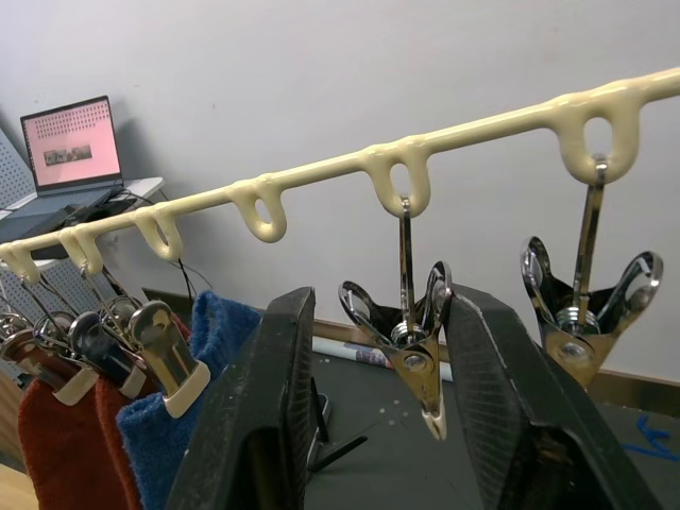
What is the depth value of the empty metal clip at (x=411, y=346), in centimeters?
10.6 centimeters
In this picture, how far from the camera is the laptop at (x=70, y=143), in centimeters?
108.4 centimeters
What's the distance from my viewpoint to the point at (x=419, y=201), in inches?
4.2 inches
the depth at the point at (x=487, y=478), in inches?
2.8 inches
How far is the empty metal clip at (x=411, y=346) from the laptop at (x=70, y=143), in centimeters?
126.2 centimeters
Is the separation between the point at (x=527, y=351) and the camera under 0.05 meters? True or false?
False
